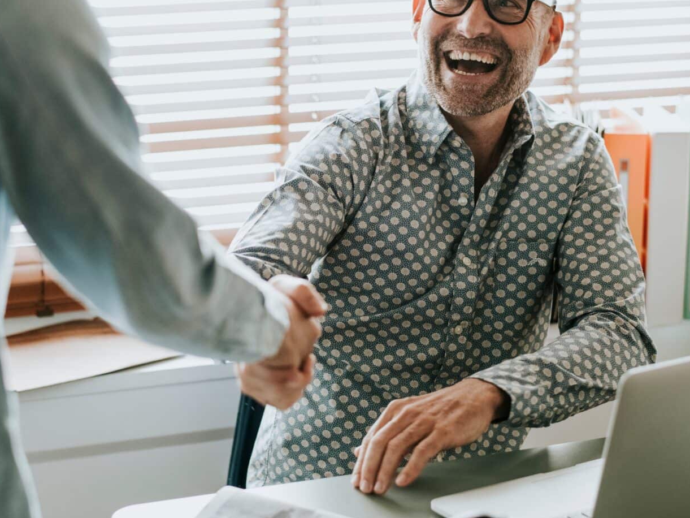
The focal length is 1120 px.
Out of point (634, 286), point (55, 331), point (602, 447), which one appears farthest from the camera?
point (55, 331)

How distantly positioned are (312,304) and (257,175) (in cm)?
132

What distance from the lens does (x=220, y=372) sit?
218cm

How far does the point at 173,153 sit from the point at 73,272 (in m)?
1.57

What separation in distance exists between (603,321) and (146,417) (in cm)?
93

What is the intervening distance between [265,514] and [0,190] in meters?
0.52

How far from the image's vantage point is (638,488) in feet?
3.29

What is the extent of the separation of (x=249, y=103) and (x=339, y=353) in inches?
30.6

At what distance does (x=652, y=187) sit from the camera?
2297 mm

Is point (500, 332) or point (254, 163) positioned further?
point (254, 163)

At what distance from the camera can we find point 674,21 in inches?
103

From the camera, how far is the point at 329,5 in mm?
2352

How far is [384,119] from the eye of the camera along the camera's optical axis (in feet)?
6.06

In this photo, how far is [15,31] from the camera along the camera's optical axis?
65cm

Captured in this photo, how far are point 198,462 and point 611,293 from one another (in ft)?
3.05

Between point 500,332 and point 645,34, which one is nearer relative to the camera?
point 500,332

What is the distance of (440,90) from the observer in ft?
5.99

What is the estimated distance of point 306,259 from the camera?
5.42ft

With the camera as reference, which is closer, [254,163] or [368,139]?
[368,139]

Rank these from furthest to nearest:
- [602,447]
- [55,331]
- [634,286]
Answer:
[55,331] > [634,286] > [602,447]

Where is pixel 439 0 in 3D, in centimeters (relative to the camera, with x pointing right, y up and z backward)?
(16, 43, -183)

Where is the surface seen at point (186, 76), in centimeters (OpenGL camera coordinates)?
(-33, 38, -230)

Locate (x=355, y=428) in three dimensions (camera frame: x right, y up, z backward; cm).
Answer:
(2, -26, -173)
